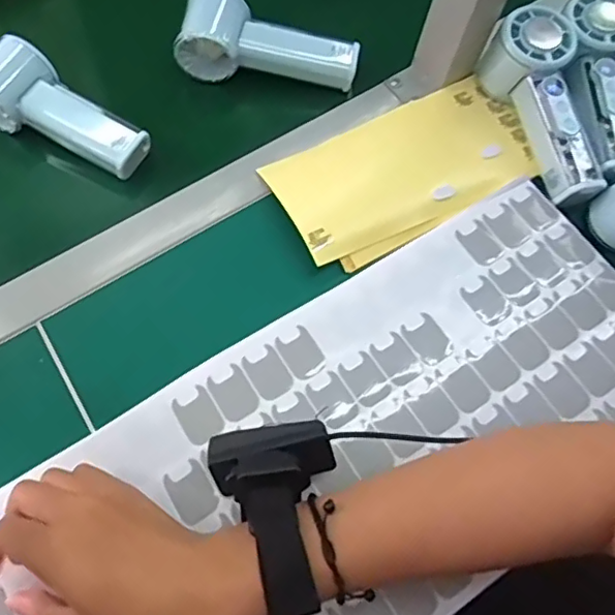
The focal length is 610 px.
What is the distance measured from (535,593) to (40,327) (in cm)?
36.7

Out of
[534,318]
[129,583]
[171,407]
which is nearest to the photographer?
[129,583]

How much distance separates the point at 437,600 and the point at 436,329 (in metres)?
0.165

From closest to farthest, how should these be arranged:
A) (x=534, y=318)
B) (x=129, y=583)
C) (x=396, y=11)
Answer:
(x=129, y=583) < (x=534, y=318) < (x=396, y=11)

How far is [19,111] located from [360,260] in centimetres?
29.4

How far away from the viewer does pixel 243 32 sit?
1.599 ft

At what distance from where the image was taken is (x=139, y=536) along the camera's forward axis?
31.8 cm

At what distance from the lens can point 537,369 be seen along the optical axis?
1.426 ft

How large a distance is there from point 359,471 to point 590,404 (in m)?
0.161

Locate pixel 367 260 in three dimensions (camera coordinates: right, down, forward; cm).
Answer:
(4.3, -3.5, 45.4)

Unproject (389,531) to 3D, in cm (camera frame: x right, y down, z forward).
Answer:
(3.8, 10.9, 31.6)

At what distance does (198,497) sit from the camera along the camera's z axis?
37.9 cm

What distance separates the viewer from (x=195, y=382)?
1.308ft

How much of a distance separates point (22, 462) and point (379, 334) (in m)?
0.258

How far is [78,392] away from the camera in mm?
411

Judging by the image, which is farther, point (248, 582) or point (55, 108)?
point (55, 108)

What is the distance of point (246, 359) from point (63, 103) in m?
0.254

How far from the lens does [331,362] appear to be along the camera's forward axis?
16.43 inches

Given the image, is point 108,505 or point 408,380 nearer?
point 108,505

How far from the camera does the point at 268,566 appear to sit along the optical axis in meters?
0.317

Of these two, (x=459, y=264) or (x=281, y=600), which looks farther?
(x=459, y=264)

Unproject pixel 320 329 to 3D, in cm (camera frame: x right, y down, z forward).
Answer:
(0.8, 1.4, 42.3)

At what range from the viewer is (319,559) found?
318 mm
